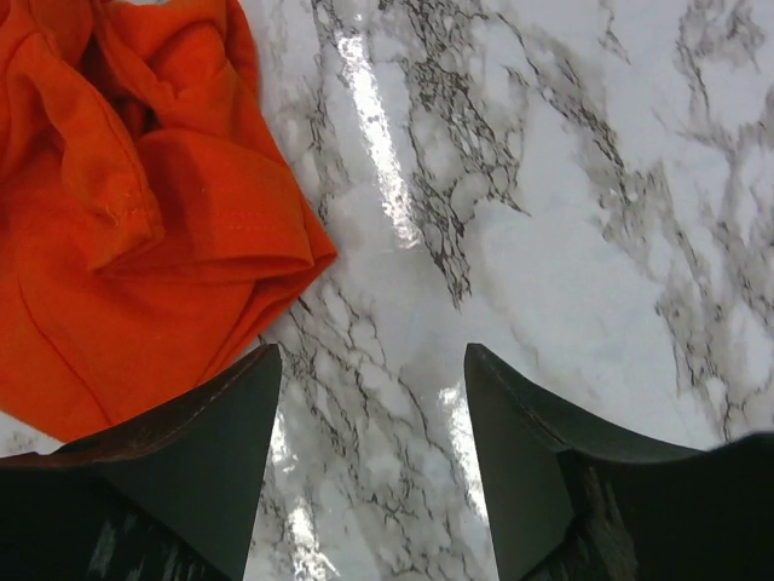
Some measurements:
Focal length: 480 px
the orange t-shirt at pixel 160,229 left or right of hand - Left.
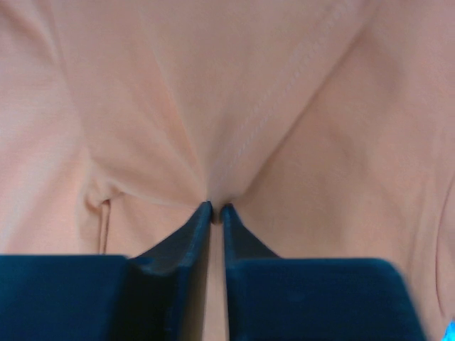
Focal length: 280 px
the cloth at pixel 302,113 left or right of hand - Right.
